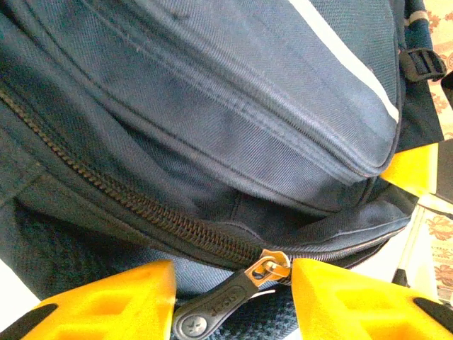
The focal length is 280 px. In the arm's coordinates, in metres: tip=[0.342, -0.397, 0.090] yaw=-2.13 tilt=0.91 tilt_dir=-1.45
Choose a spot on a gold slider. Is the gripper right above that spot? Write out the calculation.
Gold slider: at (272, 268)
Going straight down, the gripper lands at: (234, 271)
Error right in the image ≈ 0.008 m
Error up in the image ≈ 0.001 m
Image right, in the arm's axes = (cos(yaw), sin(yaw)) = (cos(-2.13), sin(-2.13)) = (-0.531, -0.848)
Image up, in the arm's axes = (-sin(yaw), cos(yaw)) = (0.848, -0.531)
Move = error right * image right + error up * image up = 0.008 * (-0.531, -0.848) + 0.001 * (0.848, -0.531) = (-0.003, -0.007) m
Goal = tip + move = (0.342, -0.397) + (-0.003, -0.007) = (0.339, -0.404) m
Length of the move = sqrt((-0.003)^2 + (-0.007)^2) = 0.008 m
Lined up (within 0.02 m)? 0.008 < 0.02, so yes
